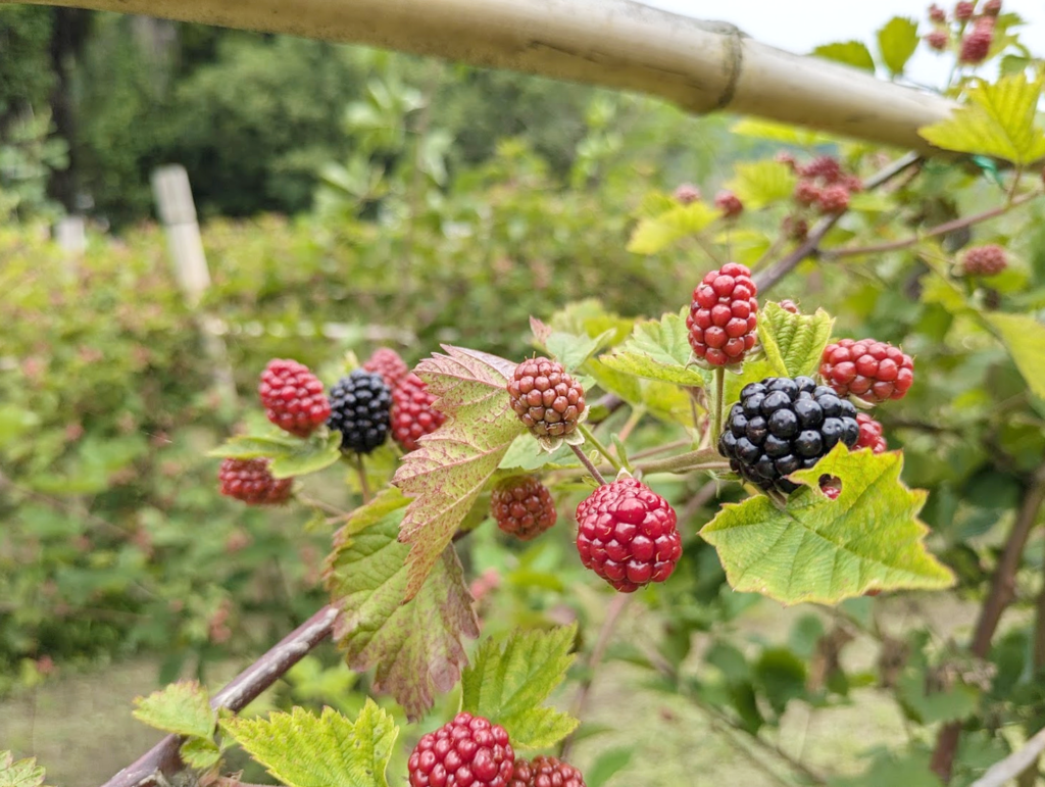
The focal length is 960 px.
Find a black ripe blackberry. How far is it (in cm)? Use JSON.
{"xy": [785, 430], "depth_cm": 16.1}
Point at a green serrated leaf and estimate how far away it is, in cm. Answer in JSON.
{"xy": [830, 535], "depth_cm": 16.1}
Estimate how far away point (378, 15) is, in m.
0.194
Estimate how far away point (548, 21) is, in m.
0.209
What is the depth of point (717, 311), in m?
0.173
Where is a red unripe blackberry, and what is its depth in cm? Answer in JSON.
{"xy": [628, 535], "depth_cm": 16.7}
